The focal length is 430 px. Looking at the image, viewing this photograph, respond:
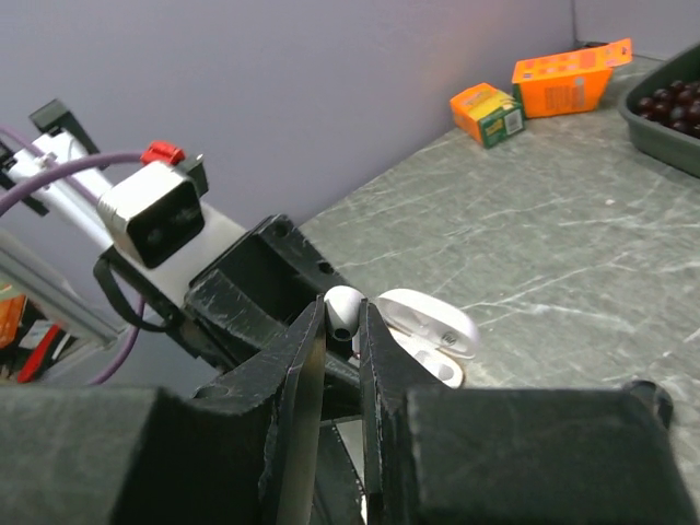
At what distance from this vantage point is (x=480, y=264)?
1.813ft

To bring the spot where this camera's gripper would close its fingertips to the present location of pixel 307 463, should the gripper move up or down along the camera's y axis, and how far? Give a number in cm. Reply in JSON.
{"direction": "down", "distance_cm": 2.8}

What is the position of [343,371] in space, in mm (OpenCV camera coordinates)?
(-7, 52, 203)

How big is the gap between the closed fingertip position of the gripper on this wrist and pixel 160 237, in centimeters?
11.8

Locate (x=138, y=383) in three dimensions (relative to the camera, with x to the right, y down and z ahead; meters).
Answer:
(-0.335, 0.188, 0.650)

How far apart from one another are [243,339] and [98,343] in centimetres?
66.1

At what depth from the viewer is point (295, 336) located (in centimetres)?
11.1

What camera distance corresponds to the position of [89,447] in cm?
3.1

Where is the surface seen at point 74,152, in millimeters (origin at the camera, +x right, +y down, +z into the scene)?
(-265, -100, 398)

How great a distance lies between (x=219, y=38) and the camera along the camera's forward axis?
59.1 centimetres

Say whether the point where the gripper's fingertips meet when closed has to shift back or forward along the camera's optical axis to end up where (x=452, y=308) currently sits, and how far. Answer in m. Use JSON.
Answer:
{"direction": "forward", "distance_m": 0.040}

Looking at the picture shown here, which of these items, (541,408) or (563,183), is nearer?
(541,408)

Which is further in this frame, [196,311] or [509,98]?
[509,98]

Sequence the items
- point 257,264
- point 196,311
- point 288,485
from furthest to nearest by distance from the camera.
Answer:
point 257,264, point 196,311, point 288,485

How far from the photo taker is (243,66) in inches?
24.48

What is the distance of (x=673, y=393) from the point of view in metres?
0.377

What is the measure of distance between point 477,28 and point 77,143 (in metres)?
0.654

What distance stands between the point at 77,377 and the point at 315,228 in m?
0.470

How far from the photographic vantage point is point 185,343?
342 millimetres

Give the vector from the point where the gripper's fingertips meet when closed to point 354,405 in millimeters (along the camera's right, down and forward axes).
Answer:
(4, 54, 65)

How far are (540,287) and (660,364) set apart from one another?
0.459ft

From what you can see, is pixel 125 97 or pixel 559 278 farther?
pixel 125 97

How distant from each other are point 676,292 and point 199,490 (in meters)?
0.518

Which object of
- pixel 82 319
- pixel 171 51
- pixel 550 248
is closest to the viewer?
pixel 550 248

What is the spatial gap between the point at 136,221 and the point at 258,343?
0.265ft

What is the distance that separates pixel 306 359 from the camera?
0.316ft

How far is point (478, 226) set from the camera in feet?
1.962
